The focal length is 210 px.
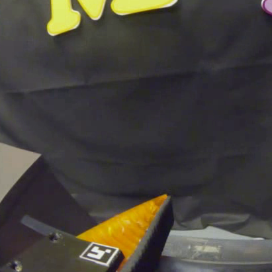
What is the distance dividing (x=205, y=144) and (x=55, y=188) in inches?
18.04

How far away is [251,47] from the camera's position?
37.3 cm

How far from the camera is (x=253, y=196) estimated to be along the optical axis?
2.179 feet

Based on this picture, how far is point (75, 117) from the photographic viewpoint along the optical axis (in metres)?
0.689

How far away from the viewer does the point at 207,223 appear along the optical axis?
2.927 feet

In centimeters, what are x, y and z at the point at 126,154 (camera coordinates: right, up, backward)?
(-3.4, -6.8, -72.5)

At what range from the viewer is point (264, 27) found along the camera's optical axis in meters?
0.331

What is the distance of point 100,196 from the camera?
997 millimetres

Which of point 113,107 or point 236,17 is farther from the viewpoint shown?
point 113,107

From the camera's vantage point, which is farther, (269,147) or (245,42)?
(269,147)

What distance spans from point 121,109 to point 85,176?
459mm

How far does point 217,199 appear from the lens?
75.7cm

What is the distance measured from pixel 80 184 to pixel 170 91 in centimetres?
70.3

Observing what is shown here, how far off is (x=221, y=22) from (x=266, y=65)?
15.5 centimetres

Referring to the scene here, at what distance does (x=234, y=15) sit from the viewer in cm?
34.1

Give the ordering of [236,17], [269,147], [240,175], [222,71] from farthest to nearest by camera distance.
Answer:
[240,175]
[269,147]
[222,71]
[236,17]

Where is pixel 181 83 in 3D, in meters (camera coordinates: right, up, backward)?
(0.106, 0.146, -0.493)

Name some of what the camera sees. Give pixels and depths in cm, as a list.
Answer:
- raised lid (220, 247): 25.9 cm
